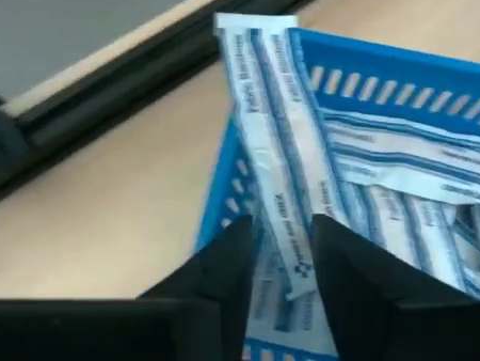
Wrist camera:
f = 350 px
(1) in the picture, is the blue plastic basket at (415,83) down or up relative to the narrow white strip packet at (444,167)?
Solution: Up.
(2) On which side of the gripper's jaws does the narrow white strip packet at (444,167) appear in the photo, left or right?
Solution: Right.
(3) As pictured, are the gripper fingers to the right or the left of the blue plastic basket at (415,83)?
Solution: Left.
